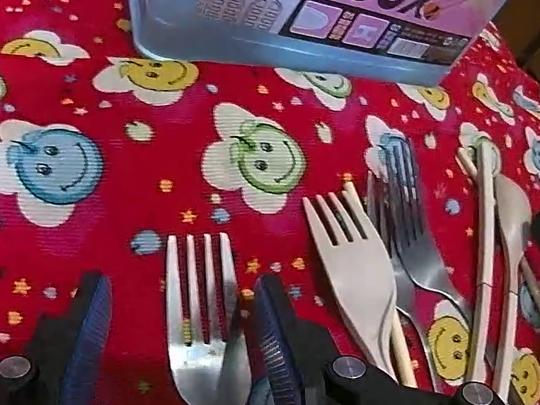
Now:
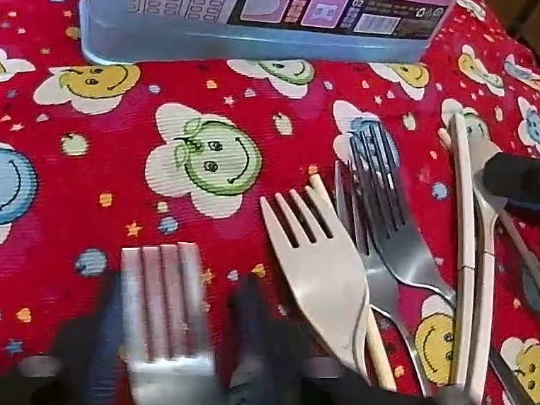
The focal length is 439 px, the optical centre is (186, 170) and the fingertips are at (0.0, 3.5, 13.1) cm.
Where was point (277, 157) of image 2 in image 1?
[319, 162]
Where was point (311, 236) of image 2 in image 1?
[348, 235]
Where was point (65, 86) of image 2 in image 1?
[125, 76]
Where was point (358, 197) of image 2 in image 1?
[385, 206]
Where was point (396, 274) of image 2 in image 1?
[414, 278]
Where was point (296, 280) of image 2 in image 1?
[335, 274]
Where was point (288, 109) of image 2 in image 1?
[329, 119]
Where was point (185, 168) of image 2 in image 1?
[239, 165]
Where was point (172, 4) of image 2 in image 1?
[231, 11]
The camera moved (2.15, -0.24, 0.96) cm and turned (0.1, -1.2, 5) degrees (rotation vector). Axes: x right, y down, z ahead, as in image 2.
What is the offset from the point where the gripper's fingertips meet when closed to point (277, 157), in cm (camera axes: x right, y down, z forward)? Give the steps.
In image 1: (319, 162)
Lens distortion: small
Without the rotation = (319, 162) rotated by (-0.1, 1.2, -5) degrees = (328, 151)
Disparity in x = 328 - 277 = 51 px
Pixels from centre = 328 - 186 = 142 px
Depth = (focal length * move right - pixels from centre * move ahead) / disparity = (439 * 2.15 - 142 * 0.96) / 51 = (943.85 - 136.32) / 51 = 807.53 / 51 = 15.8 cm
Right of the camera = (x - centre x) * depth / focal length = (277 - 186) * 15.8 / 439 = 3.3 cm
Down from the camera = (y - centre y) * depth / focal length = (157 - 170) * 15.8 / 439 = -0.5 cm
Offset = (right, down, depth) - fingertips = (3.3, -0.5, 15.8) - (0.0, 3.5, 13.1) = (3.3, -4.0, 2.7) cm
Would closing now pinch that exact spot? no
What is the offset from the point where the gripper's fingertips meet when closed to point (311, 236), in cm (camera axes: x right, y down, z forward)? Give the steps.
In image 1: (348, 235)
Lens distortion: too large to triangulate
Depth ~ 13.7 cm
Right of the camera = (x - centre x) * depth / focal length = (311 - 186) * 13.7 / 439 = 3.9 cm
Down from the camera = (y - centre y) * depth / focal length = (236 - 170) * 13.7 / 439 = 2.1 cm
Offset = (right, down, depth) - fingertips = (3.9, 2.1, 13.7) - (0.0, 3.5, 13.1) = (3.9, -1.4, 0.6) cm
Would closing now pinch that exact spot? maybe
